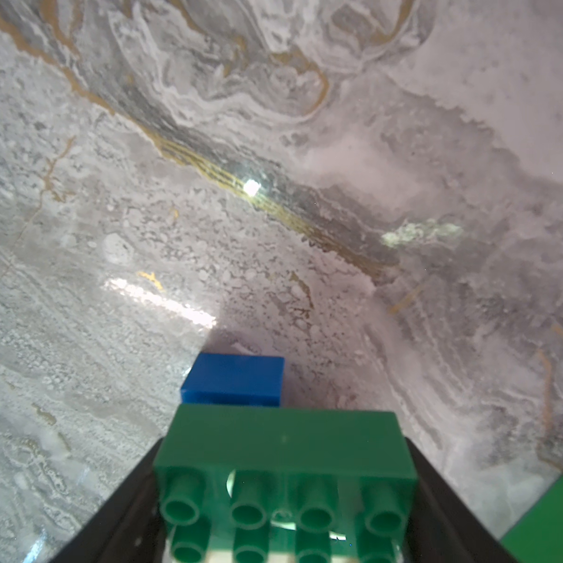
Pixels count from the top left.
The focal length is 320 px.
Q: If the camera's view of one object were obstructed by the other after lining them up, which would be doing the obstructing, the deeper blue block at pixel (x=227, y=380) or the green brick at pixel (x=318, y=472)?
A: the green brick
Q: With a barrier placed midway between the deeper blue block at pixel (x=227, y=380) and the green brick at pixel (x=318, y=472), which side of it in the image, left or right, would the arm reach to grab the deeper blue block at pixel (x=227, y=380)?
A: left
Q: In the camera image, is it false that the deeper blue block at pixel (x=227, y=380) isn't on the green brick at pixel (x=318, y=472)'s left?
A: yes
